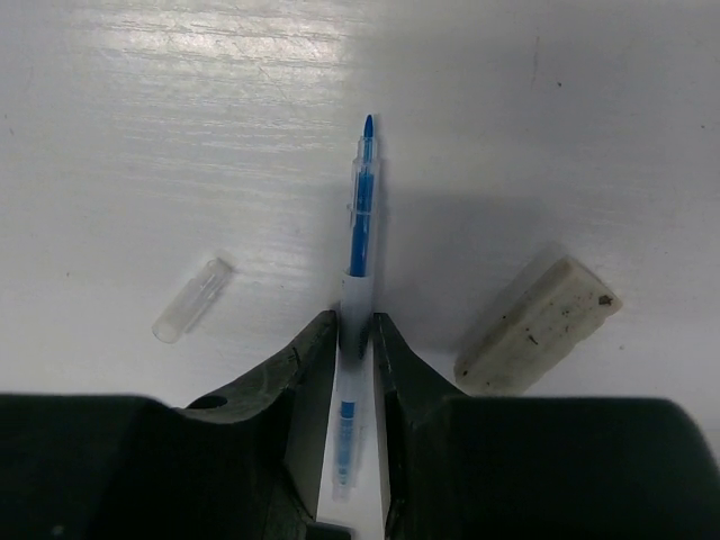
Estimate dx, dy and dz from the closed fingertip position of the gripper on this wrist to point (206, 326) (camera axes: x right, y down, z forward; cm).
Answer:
(-5.1, 0.2, 0.5)

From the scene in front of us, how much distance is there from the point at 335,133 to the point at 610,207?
0.084 m

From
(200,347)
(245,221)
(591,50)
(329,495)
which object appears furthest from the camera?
(329,495)

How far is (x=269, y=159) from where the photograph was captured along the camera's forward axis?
13.0 centimetres

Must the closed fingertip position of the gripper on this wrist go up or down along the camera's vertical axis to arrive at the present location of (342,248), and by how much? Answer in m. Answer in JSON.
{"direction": "up", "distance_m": 0.025}

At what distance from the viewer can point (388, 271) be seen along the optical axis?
0.142 m

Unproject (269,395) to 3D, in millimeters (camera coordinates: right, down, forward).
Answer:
(-18, 23, 79)

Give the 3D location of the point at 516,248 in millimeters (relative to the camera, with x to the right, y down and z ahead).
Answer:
(45, -6, 136)

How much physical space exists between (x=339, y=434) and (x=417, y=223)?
8.9cm

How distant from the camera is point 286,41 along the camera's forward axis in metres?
0.117

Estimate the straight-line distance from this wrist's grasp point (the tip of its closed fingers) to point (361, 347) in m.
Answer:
0.009

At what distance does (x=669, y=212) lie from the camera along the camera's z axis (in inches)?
5.09

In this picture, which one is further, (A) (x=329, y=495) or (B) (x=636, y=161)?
(A) (x=329, y=495)

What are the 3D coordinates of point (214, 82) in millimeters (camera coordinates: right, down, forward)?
(-43, -51, 122)

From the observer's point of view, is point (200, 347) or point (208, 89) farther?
point (200, 347)

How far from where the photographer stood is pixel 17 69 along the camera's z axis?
0.124 m

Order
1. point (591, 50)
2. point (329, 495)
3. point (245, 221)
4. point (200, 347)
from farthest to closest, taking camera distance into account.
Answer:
point (329, 495) > point (200, 347) > point (245, 221) > point (591, 50)

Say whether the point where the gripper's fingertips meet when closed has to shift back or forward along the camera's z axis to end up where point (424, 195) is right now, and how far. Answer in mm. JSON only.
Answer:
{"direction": "back", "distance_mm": 18}

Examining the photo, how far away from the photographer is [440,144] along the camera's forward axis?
12.5cm

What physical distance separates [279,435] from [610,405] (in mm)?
45

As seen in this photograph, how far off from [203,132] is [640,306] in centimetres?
14.7

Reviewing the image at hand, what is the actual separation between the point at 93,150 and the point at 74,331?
0.225ft

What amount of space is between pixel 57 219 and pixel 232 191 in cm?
6.0

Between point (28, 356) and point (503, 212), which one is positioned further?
point (28, 356)

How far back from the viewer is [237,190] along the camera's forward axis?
134mm

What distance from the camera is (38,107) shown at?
0.127 m

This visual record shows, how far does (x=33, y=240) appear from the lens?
0.474 ft
